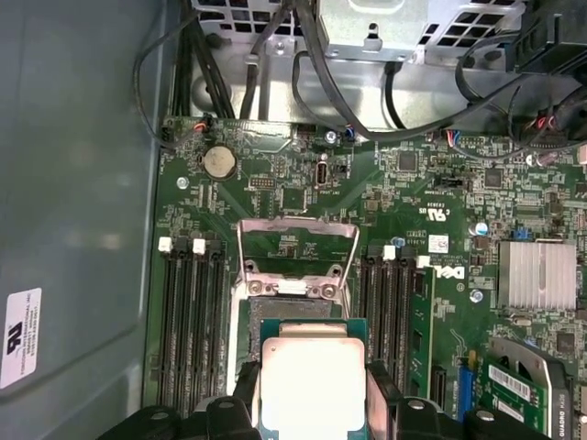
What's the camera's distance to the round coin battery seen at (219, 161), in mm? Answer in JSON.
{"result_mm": 231}

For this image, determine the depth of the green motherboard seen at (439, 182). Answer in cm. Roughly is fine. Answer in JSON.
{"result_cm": 24}

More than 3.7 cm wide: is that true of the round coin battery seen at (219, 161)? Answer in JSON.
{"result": false}

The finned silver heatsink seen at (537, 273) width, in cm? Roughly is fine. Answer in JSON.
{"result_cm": 5}

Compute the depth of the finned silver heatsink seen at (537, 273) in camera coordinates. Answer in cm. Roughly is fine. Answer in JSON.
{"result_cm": 23}

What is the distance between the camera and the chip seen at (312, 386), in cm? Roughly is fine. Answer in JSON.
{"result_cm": 15}

